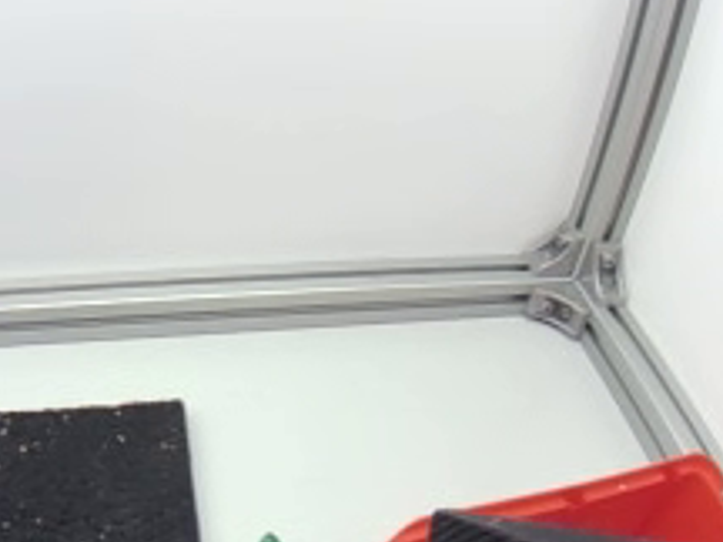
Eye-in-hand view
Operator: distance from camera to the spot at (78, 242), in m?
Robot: 0.574 m
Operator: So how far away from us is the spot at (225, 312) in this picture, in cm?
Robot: 60.6 cm
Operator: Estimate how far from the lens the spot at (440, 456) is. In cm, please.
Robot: 54.3 cm
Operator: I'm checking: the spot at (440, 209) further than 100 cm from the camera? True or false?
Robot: false
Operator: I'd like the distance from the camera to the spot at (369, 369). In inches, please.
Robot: 23.7 in
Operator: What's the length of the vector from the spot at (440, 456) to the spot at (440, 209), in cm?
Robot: 21.6 cm
